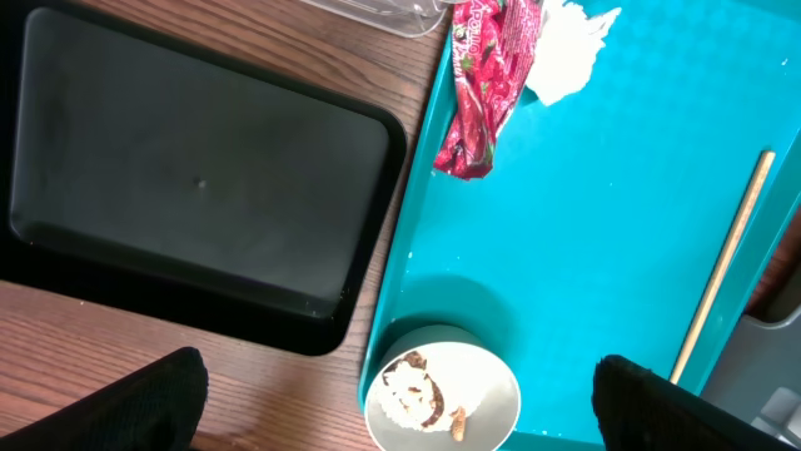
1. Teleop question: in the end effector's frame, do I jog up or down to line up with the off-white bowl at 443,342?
down
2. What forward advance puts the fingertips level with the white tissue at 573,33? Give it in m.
0.208 m
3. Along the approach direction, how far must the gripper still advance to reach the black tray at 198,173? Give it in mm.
211 mm
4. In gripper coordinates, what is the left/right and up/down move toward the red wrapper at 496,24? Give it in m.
right: 0.059 m, up: 0.074 m
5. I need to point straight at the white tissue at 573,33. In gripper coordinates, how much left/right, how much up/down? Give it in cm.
right: 10.7 cm, up: 7.0 cm
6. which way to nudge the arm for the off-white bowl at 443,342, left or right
right
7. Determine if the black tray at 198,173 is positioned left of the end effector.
yes
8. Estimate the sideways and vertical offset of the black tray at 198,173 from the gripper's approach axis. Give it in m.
left: 0.148 m, down: 0.023 m
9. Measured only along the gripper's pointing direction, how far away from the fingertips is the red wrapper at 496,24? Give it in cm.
21.3 cm
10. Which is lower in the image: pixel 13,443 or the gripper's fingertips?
pixel 13,443
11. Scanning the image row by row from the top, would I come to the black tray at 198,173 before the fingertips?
yes
